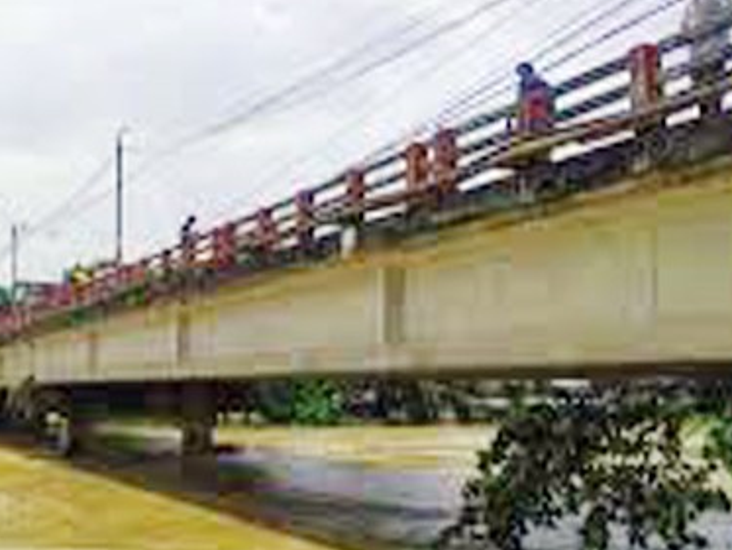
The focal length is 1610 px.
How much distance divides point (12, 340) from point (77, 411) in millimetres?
4394

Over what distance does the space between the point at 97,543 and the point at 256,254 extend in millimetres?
5126

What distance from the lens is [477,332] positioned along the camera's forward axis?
16781 millimetres

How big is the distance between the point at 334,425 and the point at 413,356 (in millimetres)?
60317

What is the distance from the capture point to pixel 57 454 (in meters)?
48.2

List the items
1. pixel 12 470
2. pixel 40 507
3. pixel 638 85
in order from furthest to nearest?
1. pixel 12 470
2. pixel 40 507
3. pixel 638 85

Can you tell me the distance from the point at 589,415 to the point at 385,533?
8555 millimetres

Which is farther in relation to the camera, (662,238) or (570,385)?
(570,385)

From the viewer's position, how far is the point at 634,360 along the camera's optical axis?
1385 centimetres

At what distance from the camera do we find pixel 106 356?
35.7m

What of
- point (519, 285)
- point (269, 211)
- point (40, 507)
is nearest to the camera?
point (519, 285)

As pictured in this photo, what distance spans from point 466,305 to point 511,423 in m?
1.71

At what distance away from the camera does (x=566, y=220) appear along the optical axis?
49.0 ft

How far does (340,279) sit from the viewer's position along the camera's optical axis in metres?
20.9

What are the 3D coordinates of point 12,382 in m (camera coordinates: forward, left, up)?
(51.55, 11.42, -3.46)

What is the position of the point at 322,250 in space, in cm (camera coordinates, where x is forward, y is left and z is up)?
(2149, 57, 33)

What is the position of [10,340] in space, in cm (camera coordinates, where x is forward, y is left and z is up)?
(5129, 1142, -211)

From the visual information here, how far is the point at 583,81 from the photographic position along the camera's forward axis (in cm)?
1452

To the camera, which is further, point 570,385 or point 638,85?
point 570,385

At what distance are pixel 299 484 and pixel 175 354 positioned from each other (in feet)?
23.0

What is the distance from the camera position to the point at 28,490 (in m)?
33.0

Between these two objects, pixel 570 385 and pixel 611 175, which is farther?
pixel 570 385

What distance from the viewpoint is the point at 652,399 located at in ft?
51.8
